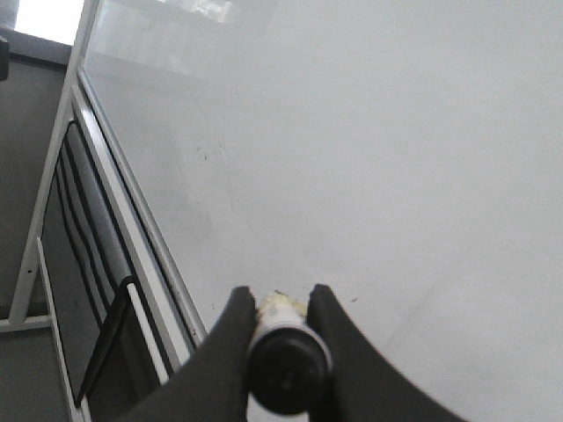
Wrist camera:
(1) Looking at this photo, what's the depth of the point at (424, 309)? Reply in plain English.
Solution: 9.4 inches from the camera.
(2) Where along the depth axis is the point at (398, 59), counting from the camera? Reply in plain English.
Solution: Somewhere near 10.1 inches.
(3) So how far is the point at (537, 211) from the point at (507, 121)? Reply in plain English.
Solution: It comes to 1.8 inches.
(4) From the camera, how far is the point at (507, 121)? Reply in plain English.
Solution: Somewhere near 8.2 inches.
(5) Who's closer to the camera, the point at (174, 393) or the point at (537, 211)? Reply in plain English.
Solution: It's the point at (174, 393).
